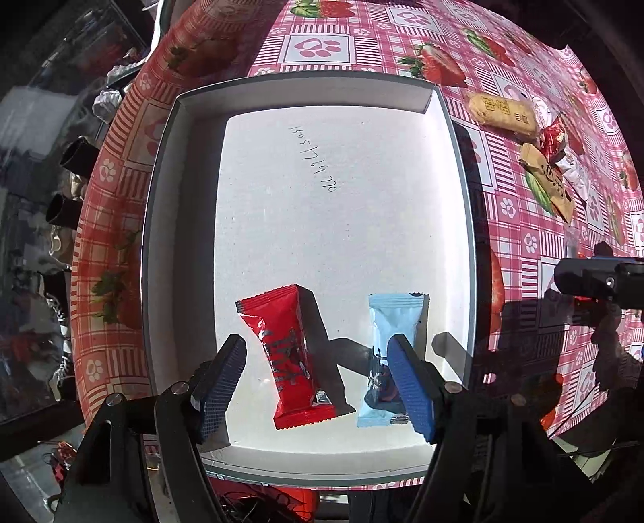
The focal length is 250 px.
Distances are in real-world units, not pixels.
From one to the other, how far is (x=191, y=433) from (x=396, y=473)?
15.4 cm

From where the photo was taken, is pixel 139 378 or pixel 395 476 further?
pixel 139 378

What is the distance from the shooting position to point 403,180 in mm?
162

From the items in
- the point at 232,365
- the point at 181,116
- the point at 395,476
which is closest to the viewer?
the point at 232,365

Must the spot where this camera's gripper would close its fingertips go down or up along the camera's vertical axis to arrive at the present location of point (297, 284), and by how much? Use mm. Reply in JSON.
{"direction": "up", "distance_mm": 28}

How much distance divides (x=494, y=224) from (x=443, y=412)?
16.6 cm

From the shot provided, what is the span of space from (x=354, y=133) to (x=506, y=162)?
5.90 inches

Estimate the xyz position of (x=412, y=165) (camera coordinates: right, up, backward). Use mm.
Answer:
(71, 81, -163)

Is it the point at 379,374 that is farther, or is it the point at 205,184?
the point at 205,184

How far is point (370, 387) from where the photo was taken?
0.147 metres

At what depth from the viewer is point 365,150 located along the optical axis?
6.44 inches

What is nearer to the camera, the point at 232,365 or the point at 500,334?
the point at 232,365

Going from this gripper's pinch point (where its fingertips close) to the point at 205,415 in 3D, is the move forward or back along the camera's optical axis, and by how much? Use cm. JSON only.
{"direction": "back", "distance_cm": 6.7}

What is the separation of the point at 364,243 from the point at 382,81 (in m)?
0.126

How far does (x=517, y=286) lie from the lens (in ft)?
0.520

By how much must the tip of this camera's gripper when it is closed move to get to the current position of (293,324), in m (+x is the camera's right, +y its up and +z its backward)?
(-0.014, 0.005, -0.015)

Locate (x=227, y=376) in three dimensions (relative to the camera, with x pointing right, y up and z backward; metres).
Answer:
(-0.035, -0.040, -0.087)

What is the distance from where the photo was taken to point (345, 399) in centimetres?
15.7

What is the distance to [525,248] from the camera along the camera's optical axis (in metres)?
0.160

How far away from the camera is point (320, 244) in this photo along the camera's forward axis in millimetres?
161

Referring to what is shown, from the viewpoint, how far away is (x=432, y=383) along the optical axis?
74 millimetres

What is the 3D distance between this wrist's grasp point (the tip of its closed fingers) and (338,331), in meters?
0.032

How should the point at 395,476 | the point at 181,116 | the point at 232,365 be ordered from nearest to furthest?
the point at 232,365 → the point at 395,476 → the point at 181,116

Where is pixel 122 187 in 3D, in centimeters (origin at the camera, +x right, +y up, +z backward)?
(-15.2, 6.7, -14.1)

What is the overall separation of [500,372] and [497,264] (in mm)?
91

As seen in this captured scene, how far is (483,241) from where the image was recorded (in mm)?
161

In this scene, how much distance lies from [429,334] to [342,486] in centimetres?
12.8
